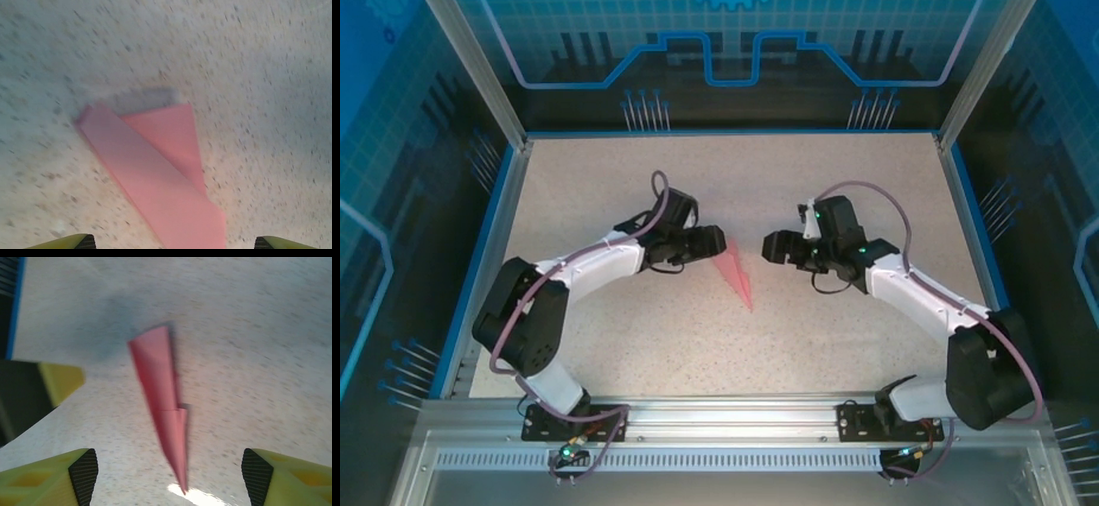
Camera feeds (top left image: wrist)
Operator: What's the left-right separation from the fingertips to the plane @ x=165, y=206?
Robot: Left: 0.7 centimetres.
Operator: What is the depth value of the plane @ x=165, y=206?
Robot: Approximately 18.4 centimetres.
